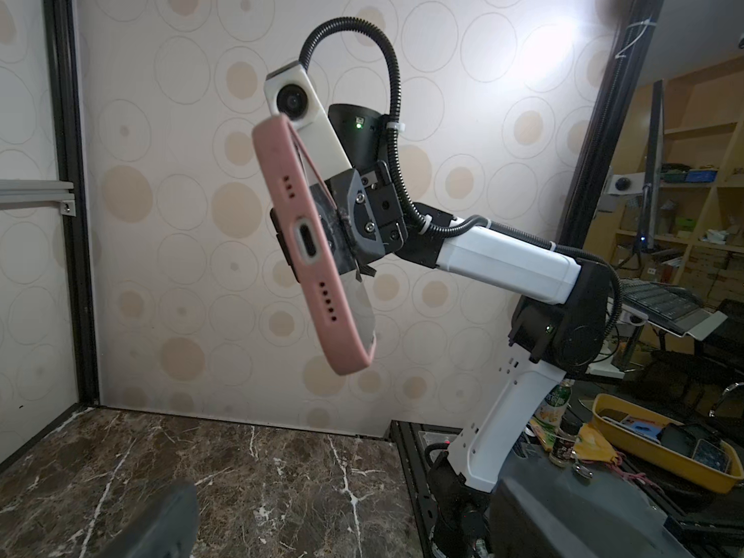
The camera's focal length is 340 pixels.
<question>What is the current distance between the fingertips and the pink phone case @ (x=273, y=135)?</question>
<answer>9.4 centimetres</answer>
